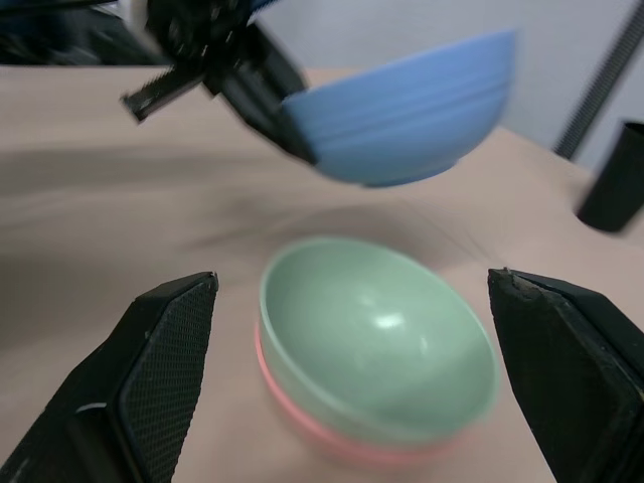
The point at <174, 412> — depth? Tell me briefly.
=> It's 7.3 centimeters away.
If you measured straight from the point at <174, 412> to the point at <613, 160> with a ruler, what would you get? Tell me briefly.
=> Straight line: 53.5 centimeters.
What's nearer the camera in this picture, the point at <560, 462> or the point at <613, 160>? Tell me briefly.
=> The closer one is the point at <560, 462>.
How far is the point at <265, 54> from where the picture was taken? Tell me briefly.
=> 22.6 centimeters, roughly.
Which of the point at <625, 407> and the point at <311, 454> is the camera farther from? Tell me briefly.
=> The point at <311, 454> is farther.
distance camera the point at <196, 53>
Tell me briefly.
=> Depth: 22.0 centimeters.
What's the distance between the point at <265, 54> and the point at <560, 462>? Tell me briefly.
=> Estimated: 22.6 centimeters.
